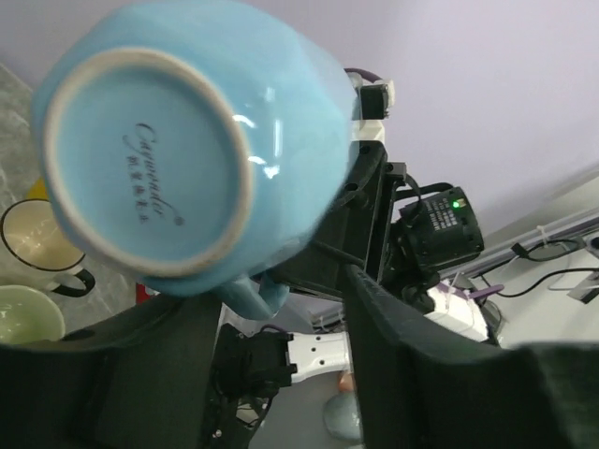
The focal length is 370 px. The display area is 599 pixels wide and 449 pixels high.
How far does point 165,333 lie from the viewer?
8.6cm

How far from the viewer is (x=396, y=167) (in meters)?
0.237

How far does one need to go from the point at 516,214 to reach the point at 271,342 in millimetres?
578

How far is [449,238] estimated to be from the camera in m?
0.283

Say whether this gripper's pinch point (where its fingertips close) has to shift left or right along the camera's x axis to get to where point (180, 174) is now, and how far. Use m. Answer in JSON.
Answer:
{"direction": "left", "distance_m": 0.024}

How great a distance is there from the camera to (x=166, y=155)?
0.091 m

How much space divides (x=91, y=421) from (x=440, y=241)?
10.52 inches

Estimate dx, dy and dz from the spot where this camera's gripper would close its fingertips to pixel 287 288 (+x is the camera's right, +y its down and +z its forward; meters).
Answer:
(0.001, 0.013, 0.035)

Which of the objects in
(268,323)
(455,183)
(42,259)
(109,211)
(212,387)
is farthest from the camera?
(268,323)

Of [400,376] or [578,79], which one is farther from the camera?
[578,79]

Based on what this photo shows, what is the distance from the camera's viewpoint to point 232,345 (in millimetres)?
628

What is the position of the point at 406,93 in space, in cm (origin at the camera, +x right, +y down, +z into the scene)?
(17.8, -22.0, 59.8)

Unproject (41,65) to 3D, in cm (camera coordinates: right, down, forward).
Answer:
(-41.5, -26.2, 58.6)

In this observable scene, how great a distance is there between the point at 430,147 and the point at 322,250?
1.772 ft

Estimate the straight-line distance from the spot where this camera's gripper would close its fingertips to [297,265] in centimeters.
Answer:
3.0

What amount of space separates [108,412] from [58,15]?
675mm

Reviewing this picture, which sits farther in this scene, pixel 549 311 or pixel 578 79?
pixel 549 311

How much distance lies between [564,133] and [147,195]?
775 mm

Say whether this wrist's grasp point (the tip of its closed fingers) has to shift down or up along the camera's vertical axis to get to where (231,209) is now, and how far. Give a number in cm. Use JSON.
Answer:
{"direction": "up", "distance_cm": 2.2}

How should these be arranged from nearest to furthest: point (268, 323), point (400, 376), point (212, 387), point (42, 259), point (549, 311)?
point (400, 376) → point (42, 259) → point (212, 387) → point (268, 323) → point (549, 311)

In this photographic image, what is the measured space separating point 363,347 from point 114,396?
0.067 meters

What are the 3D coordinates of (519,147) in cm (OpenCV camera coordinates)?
(40.6, -14.6, 66.4)

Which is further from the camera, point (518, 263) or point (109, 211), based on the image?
point (518, 263)

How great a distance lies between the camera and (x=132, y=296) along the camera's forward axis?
1.809 ft

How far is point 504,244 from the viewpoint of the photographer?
2.383ft

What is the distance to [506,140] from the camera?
655 mm

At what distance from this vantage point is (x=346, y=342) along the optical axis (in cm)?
55.1
